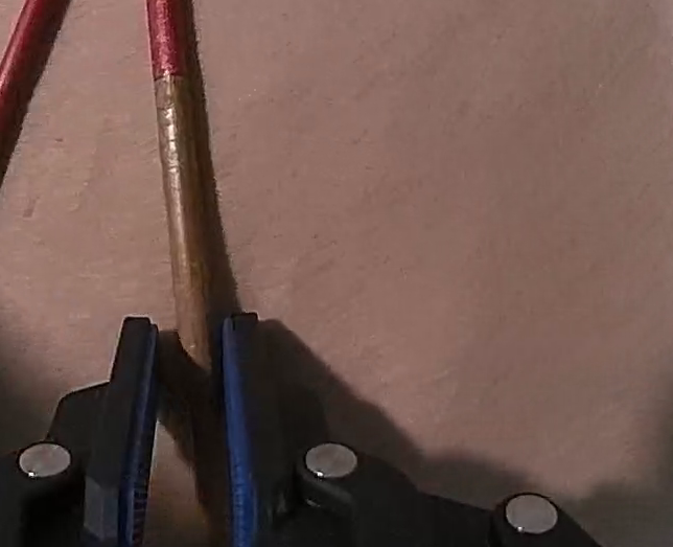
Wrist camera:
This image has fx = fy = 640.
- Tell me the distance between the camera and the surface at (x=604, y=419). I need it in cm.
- The surface at (x=604, y=419) appears at a camera distance of 11.4 cm.
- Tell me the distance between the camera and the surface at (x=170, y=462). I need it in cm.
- The surface at (x=170, y=462) appears at a camera distance of 12.3 cm.
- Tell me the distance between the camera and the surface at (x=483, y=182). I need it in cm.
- The surface at (x=483, y=182) appears at a camera distance of 11.9 cm.
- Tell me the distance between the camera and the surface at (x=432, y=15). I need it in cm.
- The surface at (x=432, y=15) appears at a camera distance of 12.2 cm.
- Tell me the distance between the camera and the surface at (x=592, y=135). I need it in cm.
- The surface at (x=592, y=135) appears at a camera distance of 11.7 cm.
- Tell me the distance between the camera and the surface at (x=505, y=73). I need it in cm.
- The surface at (x=505, y=73) appears at a camera distance of 12.0 cm.
